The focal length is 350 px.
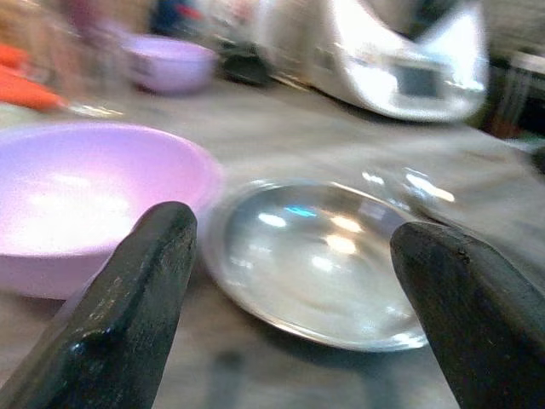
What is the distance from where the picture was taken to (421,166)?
16.71 inches

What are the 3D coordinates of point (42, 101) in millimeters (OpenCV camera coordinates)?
(-251, -109, 369)

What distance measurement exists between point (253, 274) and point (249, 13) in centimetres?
58.0

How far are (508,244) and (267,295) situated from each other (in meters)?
0.237

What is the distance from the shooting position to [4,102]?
36.6cm

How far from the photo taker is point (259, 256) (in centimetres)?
23.1

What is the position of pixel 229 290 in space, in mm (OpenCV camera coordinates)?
(-24, 45, 180)

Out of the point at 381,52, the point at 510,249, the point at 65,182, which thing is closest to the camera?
the point at 65,182

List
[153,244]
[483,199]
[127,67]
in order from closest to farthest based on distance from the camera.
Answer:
[153,244] < [483,199] < [127,67]

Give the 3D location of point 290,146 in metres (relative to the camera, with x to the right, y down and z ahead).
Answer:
(0.018, -0.069, 0.414)

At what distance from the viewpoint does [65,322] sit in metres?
0.057

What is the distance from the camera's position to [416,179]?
1.273 feet

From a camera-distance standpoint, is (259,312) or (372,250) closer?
(259,312)

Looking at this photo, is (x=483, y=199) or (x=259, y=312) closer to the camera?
(x=259, y=312)

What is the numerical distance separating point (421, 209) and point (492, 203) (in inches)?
4.51

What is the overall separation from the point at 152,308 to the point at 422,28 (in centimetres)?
66.3

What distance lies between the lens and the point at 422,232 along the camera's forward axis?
0.293 ft

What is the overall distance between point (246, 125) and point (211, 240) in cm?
27.3

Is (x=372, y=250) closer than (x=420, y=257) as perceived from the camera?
No

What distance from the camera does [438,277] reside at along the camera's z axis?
0.263 ft

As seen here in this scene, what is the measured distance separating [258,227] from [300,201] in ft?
0.141

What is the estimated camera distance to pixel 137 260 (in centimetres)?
6.8

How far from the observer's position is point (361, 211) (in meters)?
0.266
